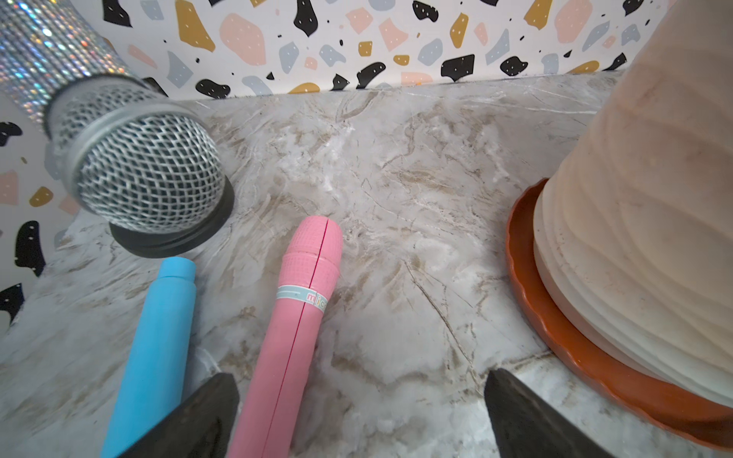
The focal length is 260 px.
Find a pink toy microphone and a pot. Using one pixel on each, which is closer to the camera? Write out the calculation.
Pink toy microphone: pixel (304, 316), depth: about 17.1 cm
Pot: pixel (643, 221), depth: about 12.9 cm
Comparison: 12.9 < 17.1
Closer: pot
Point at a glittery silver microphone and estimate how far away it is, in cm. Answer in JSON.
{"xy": [139, 170], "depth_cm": 8.6}
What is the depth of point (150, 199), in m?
0.091
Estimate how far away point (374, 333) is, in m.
0.200
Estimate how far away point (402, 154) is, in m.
0.316
